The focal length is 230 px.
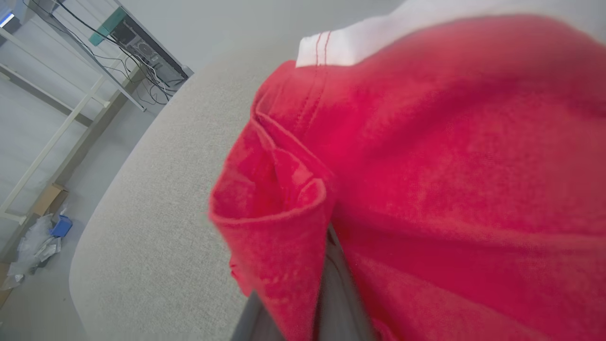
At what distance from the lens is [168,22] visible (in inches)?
30.16

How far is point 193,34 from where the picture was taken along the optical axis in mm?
770

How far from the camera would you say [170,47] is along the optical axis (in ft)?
2.838

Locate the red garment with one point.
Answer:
[425, 166]

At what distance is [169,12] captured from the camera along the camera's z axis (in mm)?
726

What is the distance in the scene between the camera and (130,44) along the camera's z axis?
1.211 metres
